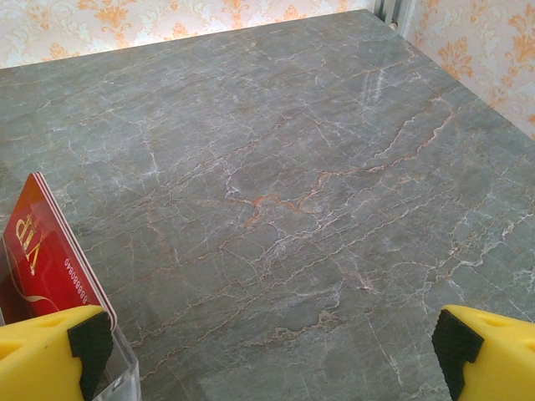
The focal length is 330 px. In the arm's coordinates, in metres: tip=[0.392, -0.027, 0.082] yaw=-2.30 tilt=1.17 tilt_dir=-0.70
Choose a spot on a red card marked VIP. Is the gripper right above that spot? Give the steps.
Red card marked VIP: at (41, 260)
Going straight down, the gripper lands at: (281, 378)
Offset right in the picture ≈ -0.087 m
Offset up in the picture ≈ 0.027 m
Picture right, in the arm's axes = (cos(yaw), sin(yaw)) = (cos(-2.30), sin(-2.30)) = (-0.666, -0.746)
Picture up, in the arm's axes = (-sin(yaw), cos(yaw)) = (0.746, -0.666)
Move = offset right · picture right + offset up · picture up = -0.087 · (-0.666, -0.746) + 0.027 · (0.746, -0.666) = (0.078, 0.047) m
New position = tip + move = (0.392, -0.027) + (0.078, 0.047) = (0.470, 0.020) m
Length of the move = √(0.078² + 0.047²) = 0.091 m
Lined up (within 0.02 m)? 0.091 ≥ 0.02, so no
